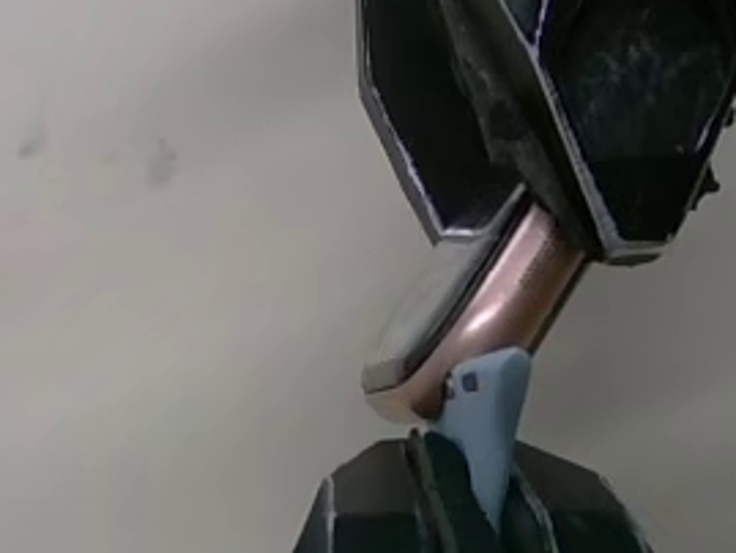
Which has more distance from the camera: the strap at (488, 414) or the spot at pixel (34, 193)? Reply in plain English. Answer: The spot at pixel (34, 193) lies farther out.
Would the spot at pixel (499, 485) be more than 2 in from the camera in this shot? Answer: Yes.
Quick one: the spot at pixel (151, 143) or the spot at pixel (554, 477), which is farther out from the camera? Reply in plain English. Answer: That's the spot at pixel (151, 143).
